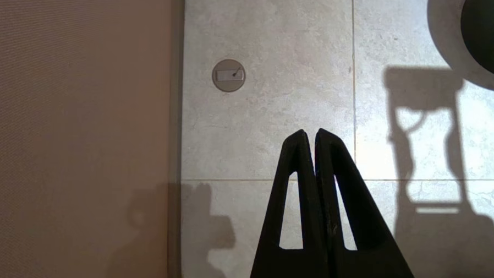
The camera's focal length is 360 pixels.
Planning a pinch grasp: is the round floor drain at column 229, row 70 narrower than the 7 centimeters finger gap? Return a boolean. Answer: True
